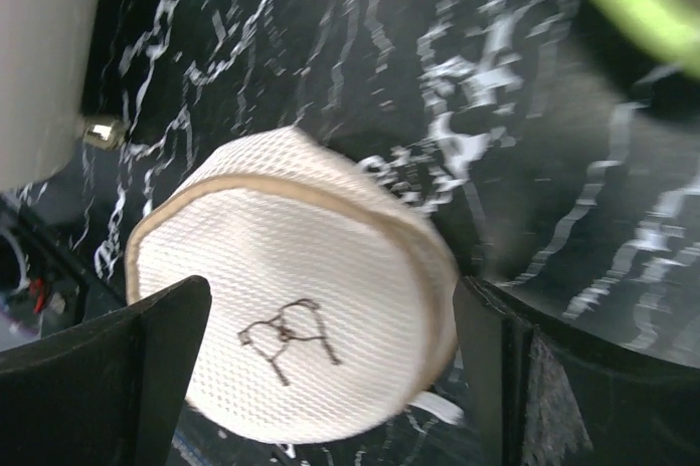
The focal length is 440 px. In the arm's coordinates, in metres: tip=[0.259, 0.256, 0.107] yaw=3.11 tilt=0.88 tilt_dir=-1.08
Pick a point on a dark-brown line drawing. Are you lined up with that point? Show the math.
Dark-brown line drawing: pixel (287, 335)
Spot straight below the gripper: (379, 264)
Offset right in the picture ~ -0.055 m
Offset up in the picture ~ -0.044 m
Picture right, in the arm's axes = (cos(yaw), sin(yaw)) = (cos(3.11), sin(3.11)) = (-1.000, 0.032)
Picture up, in the arm's axes = (-sin(yaw), cos(yaw)) = (-0.032, -1.000)
Move = offset right * picture right + offset up * picture up = -0.055 * (-1.000, 0.032) + (-0.044) * (-0.032, -1.000) = (0.056, 0.042) m
New position = tip + move = (0.259, 0.256) + (0.056, 0.042) = (0.315, 0.298) m
Distance to move = sqrt(0.056**2 + 0.042**2) = 0.070 m
Lined up (within 0.02 m)? 0.070 >= 0.02, so no
